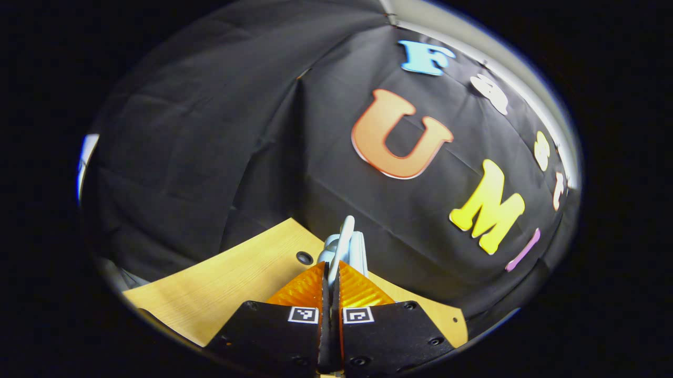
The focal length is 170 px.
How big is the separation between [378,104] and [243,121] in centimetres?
50.0

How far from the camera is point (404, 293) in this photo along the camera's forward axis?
1.860 feet

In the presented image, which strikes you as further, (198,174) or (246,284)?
(198,174)

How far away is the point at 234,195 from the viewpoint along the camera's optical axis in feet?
2.026

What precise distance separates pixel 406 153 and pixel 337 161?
247 millimetres

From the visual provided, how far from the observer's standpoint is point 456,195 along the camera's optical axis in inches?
19.98

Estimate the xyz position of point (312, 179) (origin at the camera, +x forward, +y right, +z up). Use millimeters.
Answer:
(600, -83, 51)

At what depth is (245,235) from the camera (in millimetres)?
693

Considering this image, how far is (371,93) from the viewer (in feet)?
1.751

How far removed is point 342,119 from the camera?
0.557m

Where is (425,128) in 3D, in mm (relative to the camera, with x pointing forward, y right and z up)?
(513, 331, 267)

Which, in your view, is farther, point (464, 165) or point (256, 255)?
point (464, 165)

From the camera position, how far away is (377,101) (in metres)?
0.533

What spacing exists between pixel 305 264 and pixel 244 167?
1.541ft

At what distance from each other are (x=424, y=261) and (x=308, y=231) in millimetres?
497

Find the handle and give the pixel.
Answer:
(345,243)

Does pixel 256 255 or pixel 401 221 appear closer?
pixel 256 255

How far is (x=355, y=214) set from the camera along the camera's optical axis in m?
0.594
